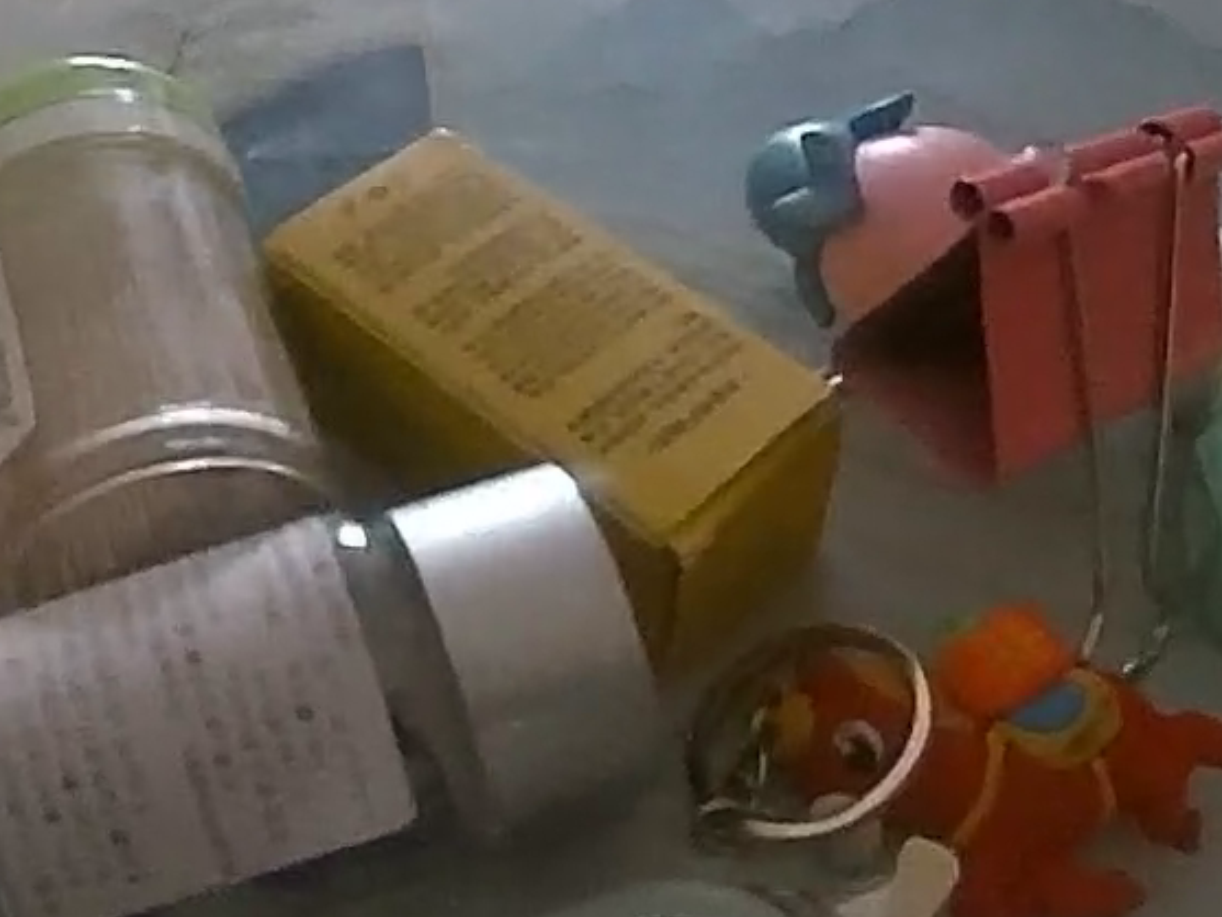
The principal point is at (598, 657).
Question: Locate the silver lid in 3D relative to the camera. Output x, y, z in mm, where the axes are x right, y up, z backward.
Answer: (-1, 4, -159)

